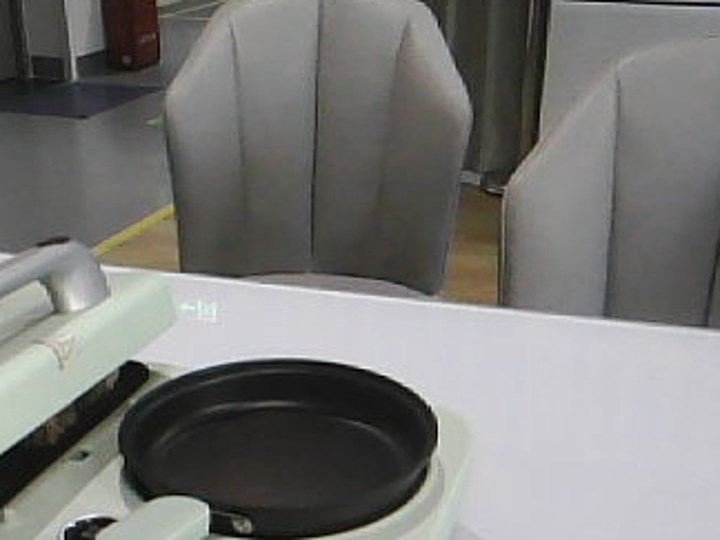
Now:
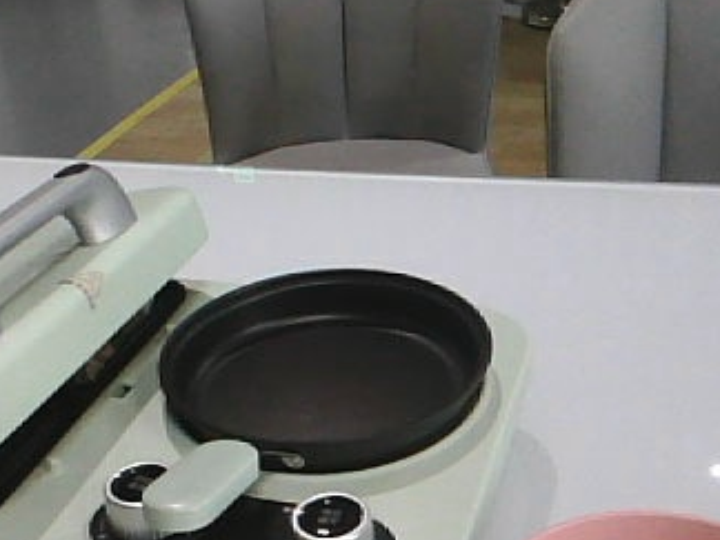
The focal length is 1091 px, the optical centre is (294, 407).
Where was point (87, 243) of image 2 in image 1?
[61, 311]
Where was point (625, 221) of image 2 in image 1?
[569, 348]
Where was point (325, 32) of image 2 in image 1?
[296, 173]
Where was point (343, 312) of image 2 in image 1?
[299, 399]
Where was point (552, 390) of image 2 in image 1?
[494, 491]
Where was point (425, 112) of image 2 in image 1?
[386, 253]
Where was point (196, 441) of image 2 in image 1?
[150, 498]
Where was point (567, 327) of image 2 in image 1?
[511, 437]
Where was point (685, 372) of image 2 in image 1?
[620, 483]
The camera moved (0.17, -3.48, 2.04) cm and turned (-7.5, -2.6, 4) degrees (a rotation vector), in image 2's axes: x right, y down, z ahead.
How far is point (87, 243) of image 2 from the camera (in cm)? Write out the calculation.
Match in image 1: (61, 311)
Lens distortion: small
Without the rotation = (61, 311) rotated by (7.5, 2.6, -4) degrees = (97, 181)
Disparity in y = 181 - 243 = -62 px
Pixels from centre = 181 - 407 = -226 px
Depth = (focal length × move down - pixels from centre × move ahead) / disparity = (1091 × (-3.48) - (-226) × 2.04) / (-62) = (-3796.68 - (-461.04)) / (-62) = -3335.64 / (-62) = 53.8 cm
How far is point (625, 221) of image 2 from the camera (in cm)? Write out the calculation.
Match in image 1: (569, 348)
Lens distortion: small
Without the rotation = (569, 348) rotated by (7.5, 2.6, -4) degrees = (618, 180)
Disparity in y = 180 - 221 = -41 px
Pixels from centre = 180 - 407 = -227 px
Depth = (focal length × move down - pixels from centre × move ahead) / disparity = (1091 × (-3.48) - (-227) × 2.04) / (-41) = (-3796.68 - (-463.08)) / (-41) = -3333.6 / (-41) = 81.3 cm
